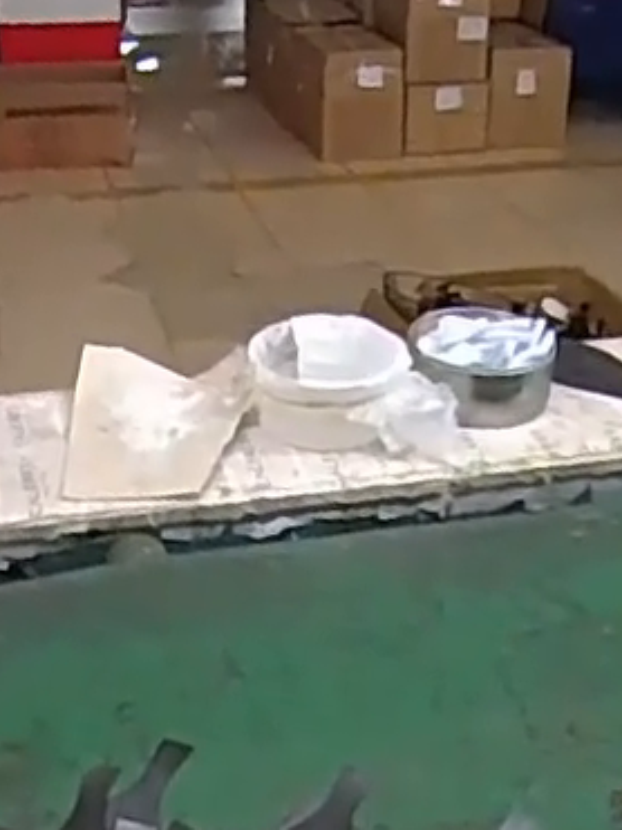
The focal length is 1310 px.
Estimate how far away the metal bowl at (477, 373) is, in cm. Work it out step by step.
Opposite edges: (410, 350), (557, 350)
True size ≈ 12.0 cm
Apparent size = 557 − 410 = 147 px
Depth = focal length × true size / apparent size = 1310 × 12.0 / 147 = 106.9 cm
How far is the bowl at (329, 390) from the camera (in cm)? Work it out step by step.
Opposite edges: (248, 362), (412, 362)
True size ≈ 13.0 cm
Apparent size = 412 − 248 = 164 px
Depth = focal length × true size / apparent size = 1310 × 13.0 / 164 = 103.8 cm
